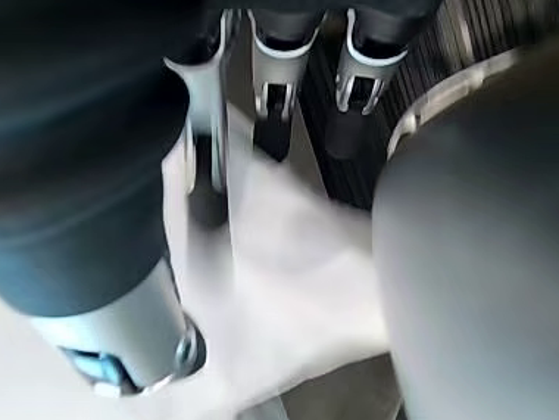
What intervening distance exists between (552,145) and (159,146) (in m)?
0.096

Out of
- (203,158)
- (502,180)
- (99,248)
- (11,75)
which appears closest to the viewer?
(11,75)

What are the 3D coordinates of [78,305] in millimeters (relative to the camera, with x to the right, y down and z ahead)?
(-37, 18, 79)

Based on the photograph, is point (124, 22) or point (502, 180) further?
point (502, 180)

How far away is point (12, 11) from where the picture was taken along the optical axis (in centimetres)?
4.4

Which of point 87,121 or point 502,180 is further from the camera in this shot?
point 502,180

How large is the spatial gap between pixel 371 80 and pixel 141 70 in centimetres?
9.1

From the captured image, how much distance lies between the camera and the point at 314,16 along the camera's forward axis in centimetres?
12.7

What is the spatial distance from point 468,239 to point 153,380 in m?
0.091

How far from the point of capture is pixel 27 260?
0.216ft

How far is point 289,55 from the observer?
136 millimetres

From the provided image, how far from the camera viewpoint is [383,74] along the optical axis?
132 mm

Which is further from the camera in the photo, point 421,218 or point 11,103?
point 421,218

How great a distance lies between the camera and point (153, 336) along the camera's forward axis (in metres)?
0.098

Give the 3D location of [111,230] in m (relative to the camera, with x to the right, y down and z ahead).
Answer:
(-0.027, 0.003, 0.070)

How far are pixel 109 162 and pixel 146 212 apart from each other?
0.59 inches

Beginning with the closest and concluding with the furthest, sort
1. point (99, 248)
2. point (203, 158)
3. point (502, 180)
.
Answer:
1. point (99, 248)
2. point (502, 180)
3. point (203, 158)

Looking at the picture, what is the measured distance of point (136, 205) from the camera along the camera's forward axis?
0.231 feet

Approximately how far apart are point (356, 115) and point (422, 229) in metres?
0.044

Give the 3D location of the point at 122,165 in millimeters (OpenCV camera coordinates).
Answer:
(-22, -6, 62)

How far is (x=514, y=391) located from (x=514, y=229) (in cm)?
3.7

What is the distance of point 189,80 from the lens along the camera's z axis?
0.392 feet

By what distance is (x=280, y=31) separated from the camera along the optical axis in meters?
0.129
